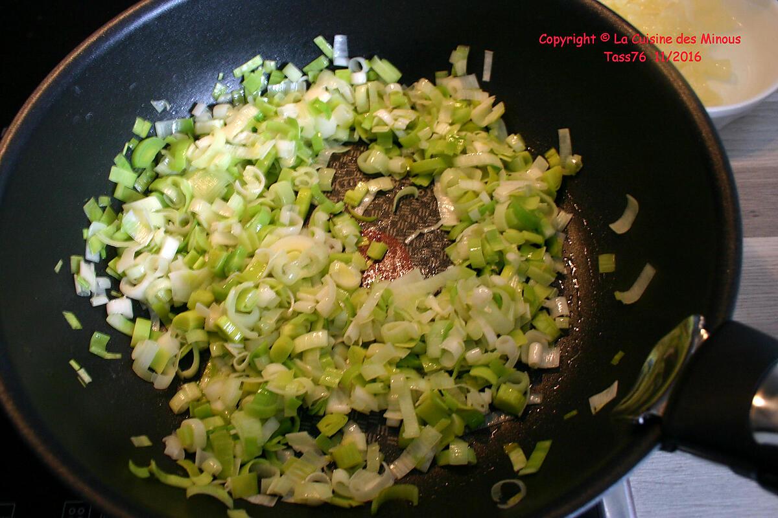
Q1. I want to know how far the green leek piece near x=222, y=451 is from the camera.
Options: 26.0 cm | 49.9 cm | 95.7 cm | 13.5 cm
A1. 26.0 cm

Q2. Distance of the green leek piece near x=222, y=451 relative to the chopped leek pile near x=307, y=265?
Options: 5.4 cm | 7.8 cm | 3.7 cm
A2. 7.8 cm

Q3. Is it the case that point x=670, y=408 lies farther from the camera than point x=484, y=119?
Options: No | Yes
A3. No

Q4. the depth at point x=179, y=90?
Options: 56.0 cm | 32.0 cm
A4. 32.0 cm

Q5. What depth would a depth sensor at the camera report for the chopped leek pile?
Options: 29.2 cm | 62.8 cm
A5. 29.2 cm

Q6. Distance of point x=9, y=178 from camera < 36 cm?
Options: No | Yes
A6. Yes

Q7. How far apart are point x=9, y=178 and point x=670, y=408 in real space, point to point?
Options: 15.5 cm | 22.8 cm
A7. 22.8 cm

